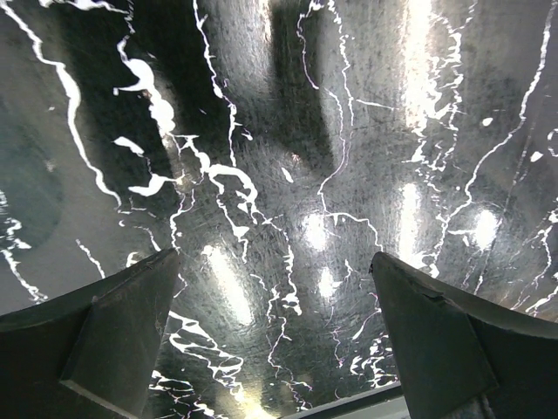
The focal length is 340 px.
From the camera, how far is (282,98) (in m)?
0.14

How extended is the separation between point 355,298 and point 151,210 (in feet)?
0.50

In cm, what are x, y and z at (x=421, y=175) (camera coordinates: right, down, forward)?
(7.5, -2.0, 17.9)

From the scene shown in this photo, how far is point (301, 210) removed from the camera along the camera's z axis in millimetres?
177

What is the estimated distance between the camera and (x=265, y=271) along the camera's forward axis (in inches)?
7.91

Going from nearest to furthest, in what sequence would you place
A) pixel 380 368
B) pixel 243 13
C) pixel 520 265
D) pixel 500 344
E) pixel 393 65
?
pixel 500 344
pixel 243 13
pixel 393 65
pixel 520 265
pixel 380 368

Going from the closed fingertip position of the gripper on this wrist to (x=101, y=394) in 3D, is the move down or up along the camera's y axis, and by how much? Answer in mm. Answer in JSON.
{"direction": "down", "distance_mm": 28}

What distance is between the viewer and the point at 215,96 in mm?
131

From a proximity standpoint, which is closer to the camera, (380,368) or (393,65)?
(393,65)

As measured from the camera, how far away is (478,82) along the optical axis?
0.15 m

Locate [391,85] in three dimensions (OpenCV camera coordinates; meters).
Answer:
(0.047, -0.054, 0.144)

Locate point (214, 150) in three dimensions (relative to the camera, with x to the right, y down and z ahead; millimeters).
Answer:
(-28, -27, 146)

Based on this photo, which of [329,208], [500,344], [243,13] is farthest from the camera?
[329,208]

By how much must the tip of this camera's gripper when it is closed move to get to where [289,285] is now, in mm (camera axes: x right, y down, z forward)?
(7, 27, 65)

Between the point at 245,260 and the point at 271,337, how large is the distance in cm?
8.6

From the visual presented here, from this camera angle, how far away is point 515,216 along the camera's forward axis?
219 millimetres

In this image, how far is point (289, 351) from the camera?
265 mm

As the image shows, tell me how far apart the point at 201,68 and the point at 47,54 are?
50 mm

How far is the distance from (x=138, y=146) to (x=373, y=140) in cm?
10.4

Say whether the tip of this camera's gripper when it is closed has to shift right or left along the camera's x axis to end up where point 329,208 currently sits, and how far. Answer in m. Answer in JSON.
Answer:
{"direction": "right", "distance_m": 0.028}

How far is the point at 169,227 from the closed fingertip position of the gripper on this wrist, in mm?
56

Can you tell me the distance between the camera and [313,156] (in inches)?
6.21

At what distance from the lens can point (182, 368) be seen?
249mm

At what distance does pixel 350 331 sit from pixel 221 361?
0.10 metres

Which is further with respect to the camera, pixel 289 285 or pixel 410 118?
pixel 289 285

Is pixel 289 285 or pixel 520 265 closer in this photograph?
pixel 289 285

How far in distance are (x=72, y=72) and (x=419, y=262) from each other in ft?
0.71
